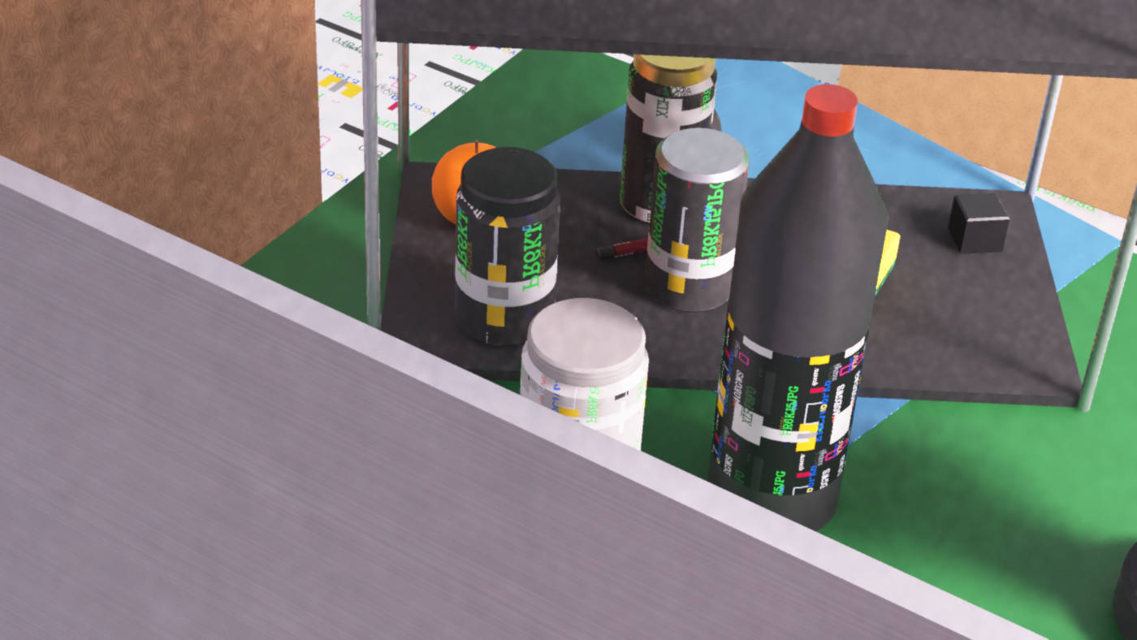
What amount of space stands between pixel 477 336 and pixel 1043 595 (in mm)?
425

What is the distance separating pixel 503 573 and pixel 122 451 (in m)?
0.28

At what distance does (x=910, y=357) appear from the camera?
145.8 cm

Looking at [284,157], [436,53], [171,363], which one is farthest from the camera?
[436,53]

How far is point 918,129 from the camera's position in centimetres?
305.2

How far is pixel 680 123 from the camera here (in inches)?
59.08

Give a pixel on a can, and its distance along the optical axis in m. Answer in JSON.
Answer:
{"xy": [694, 218], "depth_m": 1.428}

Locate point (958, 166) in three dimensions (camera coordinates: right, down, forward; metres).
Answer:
(0.318, -0.125, 1.664)

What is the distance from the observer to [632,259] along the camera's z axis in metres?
1.53

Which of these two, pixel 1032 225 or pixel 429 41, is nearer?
pixel 429 41

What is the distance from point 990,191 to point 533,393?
52.9 centimetres

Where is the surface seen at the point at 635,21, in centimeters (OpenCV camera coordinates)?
(4.2, -18.6, 127.5)

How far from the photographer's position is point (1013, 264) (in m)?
1.55

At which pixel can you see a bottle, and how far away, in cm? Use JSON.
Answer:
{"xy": [799, 317], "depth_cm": 120.8}

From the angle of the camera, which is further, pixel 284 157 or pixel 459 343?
pixel 284 157

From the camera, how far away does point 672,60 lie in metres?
1.49

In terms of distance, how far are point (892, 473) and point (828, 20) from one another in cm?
31.1

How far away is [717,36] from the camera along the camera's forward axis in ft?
4.15

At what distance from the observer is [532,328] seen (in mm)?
1264
